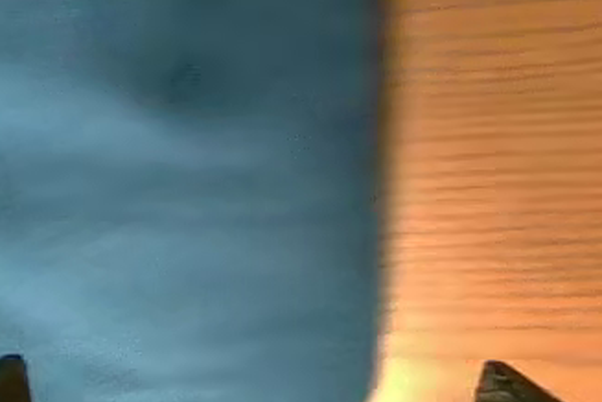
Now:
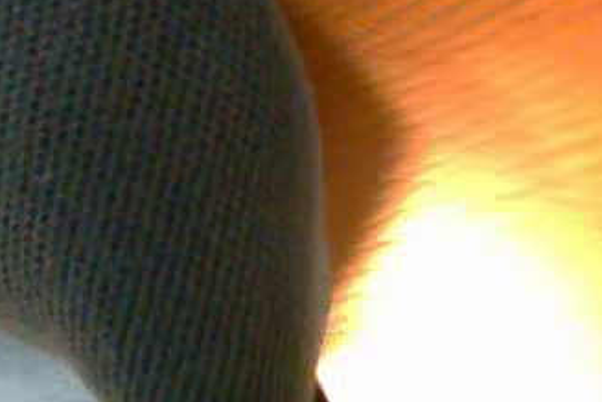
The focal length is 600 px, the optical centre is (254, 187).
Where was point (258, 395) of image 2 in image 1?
on the gripper
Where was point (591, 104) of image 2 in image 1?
out of view
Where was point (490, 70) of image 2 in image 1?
out of view
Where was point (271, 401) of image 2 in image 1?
on the gripper
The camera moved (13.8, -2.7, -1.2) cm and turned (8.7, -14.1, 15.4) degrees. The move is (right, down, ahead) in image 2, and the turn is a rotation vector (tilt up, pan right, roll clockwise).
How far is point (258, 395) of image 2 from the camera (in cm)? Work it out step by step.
Match in image 1: it moves with the camera, so can't triangulate
Depth ≈ 7.7 cm
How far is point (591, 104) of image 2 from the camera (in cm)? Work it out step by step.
Match in image 1: out of view, so can't triangulate
Depth ≈ 12.4 cm
